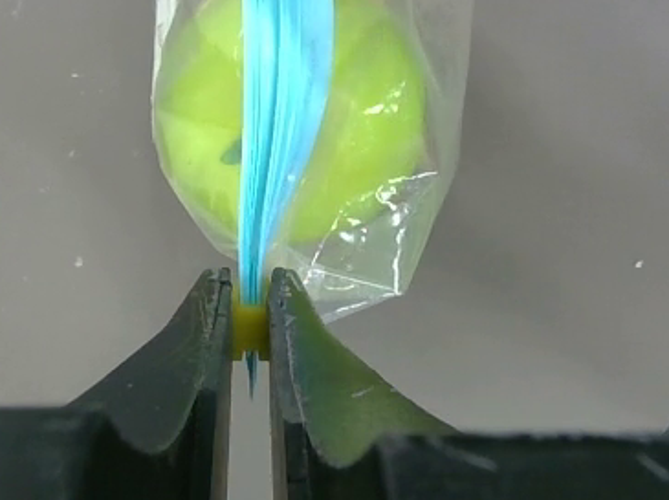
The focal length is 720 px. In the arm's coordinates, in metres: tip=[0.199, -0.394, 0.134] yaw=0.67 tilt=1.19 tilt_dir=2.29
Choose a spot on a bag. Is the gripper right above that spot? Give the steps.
Bag: pixel (372, 185)
Going straight down, the gripper lands at: (250, 287)
Error right in the image ≈ 0.028 m
Error up in the image ≈ 0.034 m
Image right, in the arm's axes = (cos(yaw), sin(yaw)) = (cos(0.67), sin(0.67)) = (0.784, 0.621)
Image up, in the arm's axes = (-sin(yaw), cos(yaw)) = (-0.621, 0.784)
Move = error right × image right + error up × image up = 0.028 × (0.784, 0.621) + 0.034 × (-0.621, 0.784) = (0.001, 0.044) m
Target = tip + move = (0.199, -0.394) + (0.001, 0.044) = (0.200, -0.350) m
Length of the move = √(0.001² + 0.044²) = 0.044 m
Lined up (within 0.02 m)? 0.044 ≥ 0.02, so no
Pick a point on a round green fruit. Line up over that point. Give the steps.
Round green fruit: pixel (369, 147)
Going straight down, the gripper lands at: (250, 287)
Error right in the image ≈ 0.027 m
Error up in the image ≈ 0.042 m
Image right, in the arm's axes = (cos(yaw), sin(yaw)) = (cos(0.67), sin(0.67)) = (0.784, 0.621)
Image up, in the arm's axes = (-sin(yaw), cos(yaw)) = (-0.621, 0.784)
Move = error right × image right + error up × image up = 0.027 × (0.784, 0.621) + 0.042 × (-0.621, 0.784) = (-0.005, 0.050) m
Target = tip + move = (0.199, -0.394) + (-0.005, 0.050) = (0.194, -0.344) m
Length of the move = √((-0.005)² + 0.050²) = 0.050 m
Lined up before moving (within 0.02 m)? 0.050 ≥ 0.02, so no
